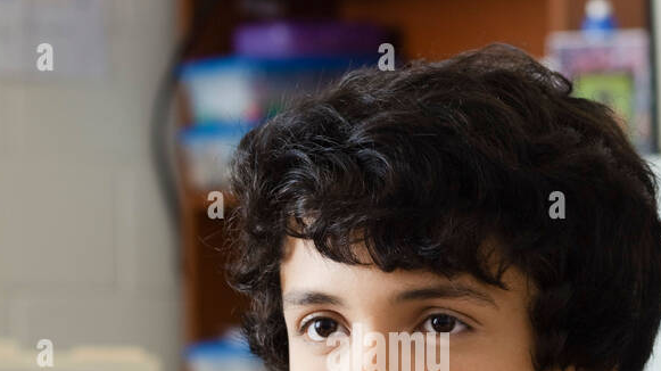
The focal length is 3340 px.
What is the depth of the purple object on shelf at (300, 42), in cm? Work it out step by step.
Edge pixels: (232, 40), (388, 37)
Actual size ≈ 23.2 cm
Size in the image = √((388 − 232)² + (40 − 37)²) = 156 px
Depth = focal length × actual size ÷ size in the image = 3340 × 23.2 ÷ 156 = 496.7 cm
